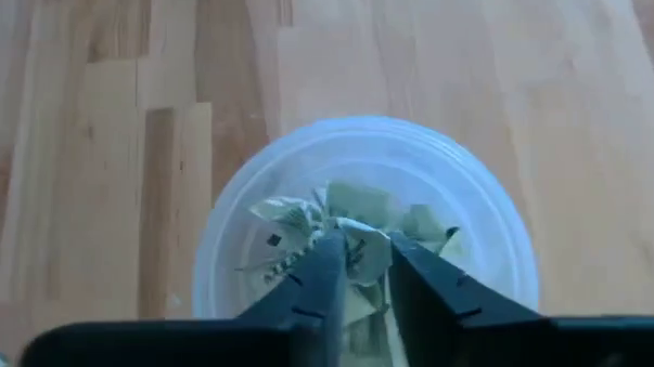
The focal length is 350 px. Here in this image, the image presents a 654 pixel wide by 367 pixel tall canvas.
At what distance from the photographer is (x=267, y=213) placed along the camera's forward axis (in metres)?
0.131

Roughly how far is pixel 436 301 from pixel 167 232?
0.599 feet

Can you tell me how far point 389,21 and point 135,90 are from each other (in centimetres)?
17.4

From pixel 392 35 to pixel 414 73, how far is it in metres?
0.031

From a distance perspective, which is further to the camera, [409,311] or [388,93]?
[388,93]

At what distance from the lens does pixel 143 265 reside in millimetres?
204

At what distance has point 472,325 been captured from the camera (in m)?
0.055

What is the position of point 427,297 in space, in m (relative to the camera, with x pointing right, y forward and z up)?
(0.020, 0.070, -0.023)

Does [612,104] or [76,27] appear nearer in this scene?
[612,104]

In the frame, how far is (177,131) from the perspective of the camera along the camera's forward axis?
22.3 centimetres

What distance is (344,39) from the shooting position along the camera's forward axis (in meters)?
0.229

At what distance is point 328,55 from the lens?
0.227 m

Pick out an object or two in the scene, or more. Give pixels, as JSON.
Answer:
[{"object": "crumpled Stevia packets", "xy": [356, 222]}]

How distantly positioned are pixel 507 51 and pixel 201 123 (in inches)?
7.74

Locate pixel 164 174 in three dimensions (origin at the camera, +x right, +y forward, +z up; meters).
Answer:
(-0.100, 0.217, 0.005)

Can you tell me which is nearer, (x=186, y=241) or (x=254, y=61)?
(x=186, y=241)

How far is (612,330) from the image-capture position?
1.37 inches

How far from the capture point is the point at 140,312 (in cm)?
19.8
